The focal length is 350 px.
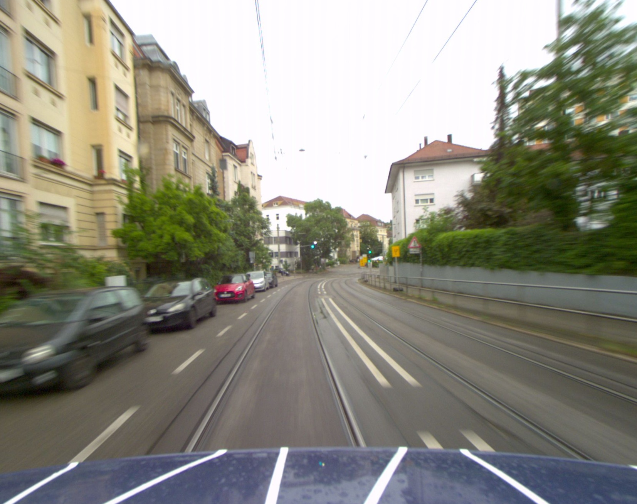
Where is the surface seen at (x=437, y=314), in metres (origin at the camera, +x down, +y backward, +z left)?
(2.06, -11.83, -3.81)

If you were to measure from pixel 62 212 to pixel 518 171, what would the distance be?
18.9 metres

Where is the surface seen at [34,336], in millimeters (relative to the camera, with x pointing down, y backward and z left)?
(1180, -4479, 3997)

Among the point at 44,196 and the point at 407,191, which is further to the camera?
the point at 407,191

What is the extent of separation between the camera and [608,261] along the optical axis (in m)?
9.69

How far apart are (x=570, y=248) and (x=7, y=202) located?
1827cm

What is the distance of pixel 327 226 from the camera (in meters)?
75.1

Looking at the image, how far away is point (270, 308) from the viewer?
14448mm

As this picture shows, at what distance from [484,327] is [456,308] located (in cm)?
317

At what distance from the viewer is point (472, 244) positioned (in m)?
16.4

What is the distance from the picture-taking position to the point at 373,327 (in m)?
9.46

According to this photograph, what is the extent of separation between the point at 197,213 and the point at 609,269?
15.9 m

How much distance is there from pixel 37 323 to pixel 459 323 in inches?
380

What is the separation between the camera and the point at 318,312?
13.1m

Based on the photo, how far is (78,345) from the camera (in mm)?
4659

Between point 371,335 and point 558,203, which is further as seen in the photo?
point 558,203

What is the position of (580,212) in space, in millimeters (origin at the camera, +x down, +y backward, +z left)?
(-1090, -11015, -7450)

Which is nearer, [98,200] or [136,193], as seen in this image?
[98,200]

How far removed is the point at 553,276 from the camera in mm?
11383

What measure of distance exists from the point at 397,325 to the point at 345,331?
5.72ft

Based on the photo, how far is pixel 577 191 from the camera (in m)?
10.8

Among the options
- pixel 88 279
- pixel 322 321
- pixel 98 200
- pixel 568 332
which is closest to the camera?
pixel 568 332

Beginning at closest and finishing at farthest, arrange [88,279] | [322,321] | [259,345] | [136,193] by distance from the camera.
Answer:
1. [259,345]
2. [322,321]
3. [88,279]
4. [136,193]
